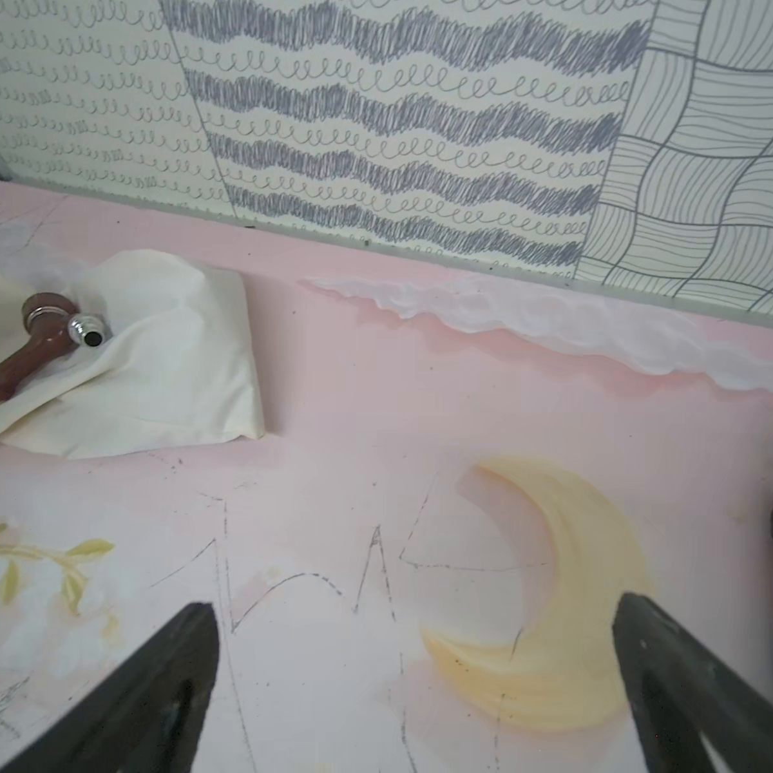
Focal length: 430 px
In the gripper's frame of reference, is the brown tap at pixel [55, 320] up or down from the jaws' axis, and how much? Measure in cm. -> It's 3.9 centimeters down in the gripper's frame.
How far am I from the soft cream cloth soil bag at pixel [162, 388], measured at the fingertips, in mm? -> My estimate: 284 millimeters.
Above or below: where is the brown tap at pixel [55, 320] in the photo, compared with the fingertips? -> In the photo, the brown tap at pixel [55, 320] is above the fingertips.
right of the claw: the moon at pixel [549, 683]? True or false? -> true
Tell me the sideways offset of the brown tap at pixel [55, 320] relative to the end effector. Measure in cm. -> It's 31.5 centimeters to the left.
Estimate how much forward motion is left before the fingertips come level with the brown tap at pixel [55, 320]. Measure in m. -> Estimated 0.293 meters.
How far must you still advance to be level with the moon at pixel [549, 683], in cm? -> 8.0 centimeters.
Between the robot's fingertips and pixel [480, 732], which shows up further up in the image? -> The robot's fingertips are further up in the image.
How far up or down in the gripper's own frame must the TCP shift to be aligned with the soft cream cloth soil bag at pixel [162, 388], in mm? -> The gripper should go 57 millimeters down.
